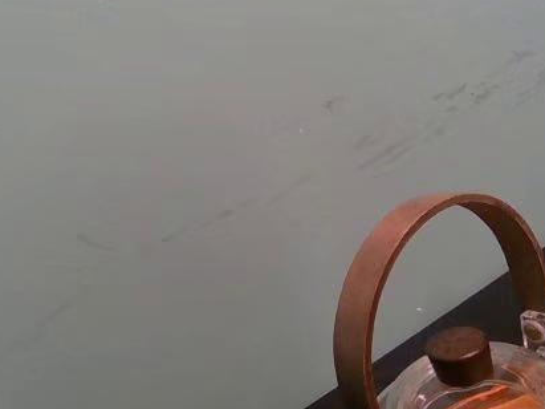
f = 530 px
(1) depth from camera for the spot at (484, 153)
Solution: 0.482 metres
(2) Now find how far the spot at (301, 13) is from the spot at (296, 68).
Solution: 0.041 metres
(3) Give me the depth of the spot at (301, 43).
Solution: 0.409 metres
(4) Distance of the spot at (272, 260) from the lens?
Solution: 0.421 metres
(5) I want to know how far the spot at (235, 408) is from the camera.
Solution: 0.429 metres
